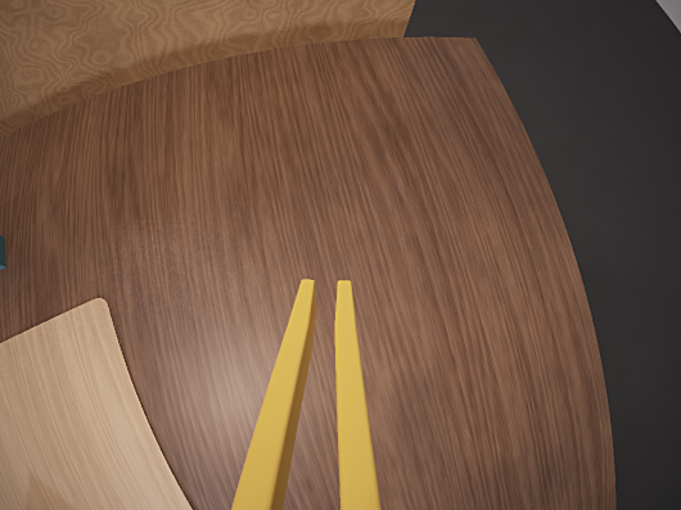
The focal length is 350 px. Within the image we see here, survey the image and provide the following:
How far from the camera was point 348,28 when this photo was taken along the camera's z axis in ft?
1.34

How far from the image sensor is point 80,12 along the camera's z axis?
0.806 ft

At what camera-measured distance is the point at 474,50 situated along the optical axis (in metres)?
0.27

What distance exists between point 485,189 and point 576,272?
98 mm

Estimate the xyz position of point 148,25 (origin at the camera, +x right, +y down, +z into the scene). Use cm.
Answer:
(-22.8, -26.5, 30.7)

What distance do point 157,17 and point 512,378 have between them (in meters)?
0.49

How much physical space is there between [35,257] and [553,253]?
0.38 meters

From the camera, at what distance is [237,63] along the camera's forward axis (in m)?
0.24

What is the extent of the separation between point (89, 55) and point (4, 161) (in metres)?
0.20

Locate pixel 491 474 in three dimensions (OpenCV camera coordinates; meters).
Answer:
(0.099, 0.148, 0.188)

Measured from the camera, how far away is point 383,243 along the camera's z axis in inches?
8.55

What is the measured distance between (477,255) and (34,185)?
341 mm

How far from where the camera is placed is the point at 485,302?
0.704 feet

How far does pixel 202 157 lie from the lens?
0.22 metres

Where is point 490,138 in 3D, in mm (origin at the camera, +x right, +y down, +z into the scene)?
(115, -90, 244)

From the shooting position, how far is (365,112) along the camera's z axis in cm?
23.8

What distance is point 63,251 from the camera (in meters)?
0.20
